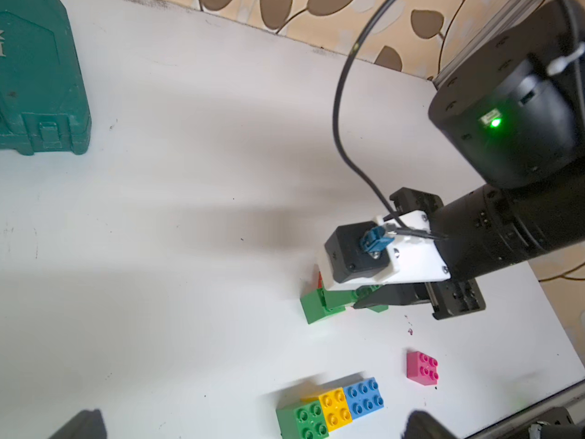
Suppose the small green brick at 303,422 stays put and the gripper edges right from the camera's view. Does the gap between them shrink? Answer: yes
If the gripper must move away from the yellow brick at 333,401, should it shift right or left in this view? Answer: left
